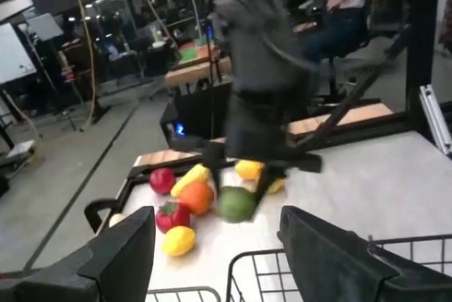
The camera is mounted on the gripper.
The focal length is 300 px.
the orange fruit near x=196, y=197 width (inches) = 3
